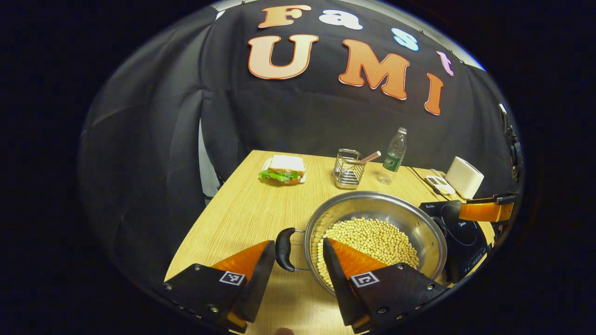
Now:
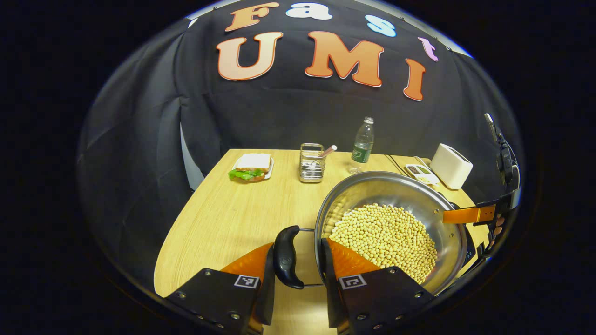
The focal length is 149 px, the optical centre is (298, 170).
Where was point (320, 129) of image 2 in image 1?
[346, 137]
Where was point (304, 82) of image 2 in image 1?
[336, 89]
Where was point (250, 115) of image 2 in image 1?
[278, 117]
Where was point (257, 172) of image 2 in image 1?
[294, 175]
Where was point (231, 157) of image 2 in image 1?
[256, 158]
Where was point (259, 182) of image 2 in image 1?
[293, 185]
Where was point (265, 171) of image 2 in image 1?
[301, 174]
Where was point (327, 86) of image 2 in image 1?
[357, 95]
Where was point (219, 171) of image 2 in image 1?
[245, 172]
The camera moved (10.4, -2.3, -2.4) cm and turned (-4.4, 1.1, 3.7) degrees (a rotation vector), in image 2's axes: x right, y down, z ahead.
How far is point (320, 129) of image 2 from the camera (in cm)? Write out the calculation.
Match in image 1: (346, 137)
Lens distortion: too large to triangulate
Estimated depth ≈ 70.0 cm
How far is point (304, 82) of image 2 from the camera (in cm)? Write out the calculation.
Match in image 1: (336, 89)
Lens distortion: too large to triangulate
Estimated depth ≈ 55.1 cm
